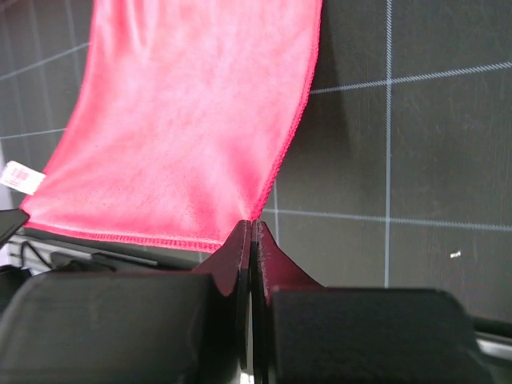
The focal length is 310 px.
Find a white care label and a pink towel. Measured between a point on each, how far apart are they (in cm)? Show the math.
White care label: pixel (18, 176), depth: about 32.1 cm
Pink towel: pixel (168, 156), depth: about 29.1 cm
Difference across the image: about 16.5 cm
Depth difference = 32.1 - 29.1 = 3.0 cm
Straight-line distance = sqrt(difference across the image^2 + depth difference^2) = sqrt(16.5^2 + 3.0^2) = 16.8 cm
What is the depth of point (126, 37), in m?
0.357
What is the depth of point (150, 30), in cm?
34.0
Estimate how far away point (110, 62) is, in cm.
36.5
